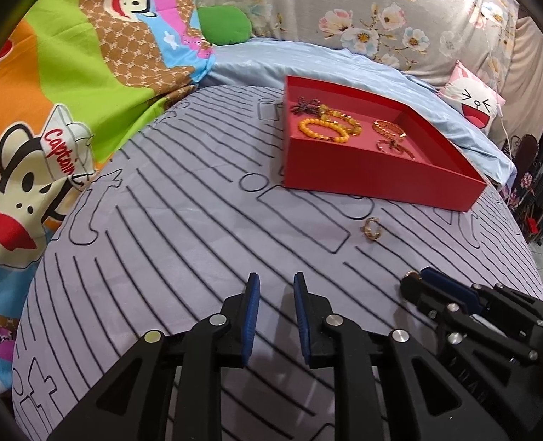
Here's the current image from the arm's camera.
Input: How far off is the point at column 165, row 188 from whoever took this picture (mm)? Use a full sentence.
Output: The photo places the point at column 165, row 188 at a depth of 174 mm.
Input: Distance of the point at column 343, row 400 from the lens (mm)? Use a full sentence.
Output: Looking through the camera, the point at column 343, row 400 is about 41 mm away.
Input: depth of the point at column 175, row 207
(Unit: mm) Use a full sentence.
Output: The point at column 175, row 207 lies at roughly 161 mm from the camera.
